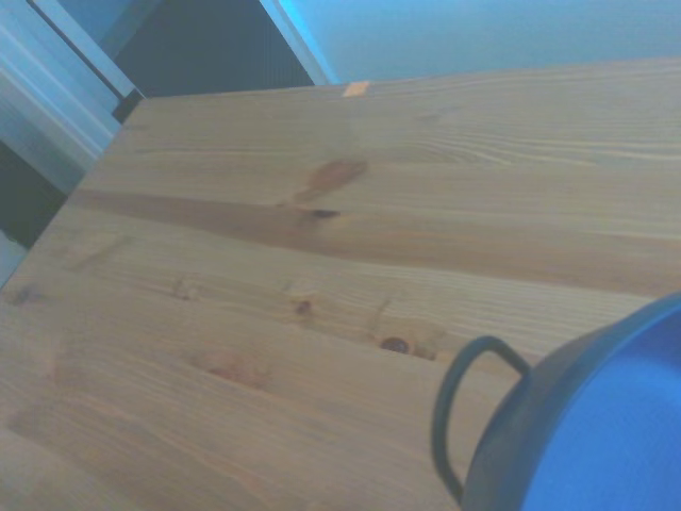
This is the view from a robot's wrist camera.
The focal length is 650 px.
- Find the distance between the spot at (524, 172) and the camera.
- ~39.5 cm.
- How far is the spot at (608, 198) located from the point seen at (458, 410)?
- ~14.1 cm.
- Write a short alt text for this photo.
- A wooden tabletop with part of a handled, blue-lined container at the lower right.
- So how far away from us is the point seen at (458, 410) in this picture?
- ~32.9 cm.
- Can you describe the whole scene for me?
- A light wooden surface with visible grain fills most of the view. A dark-rimmed round container with a loop handle and a blue interior is partly visible at the lower right. Pale bluish and dark areas show beyond the far edge of the wood.
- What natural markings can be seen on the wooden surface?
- Wood grain and dark knots
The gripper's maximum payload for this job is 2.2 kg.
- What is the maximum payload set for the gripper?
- The maximum payload is 2.2 kg.
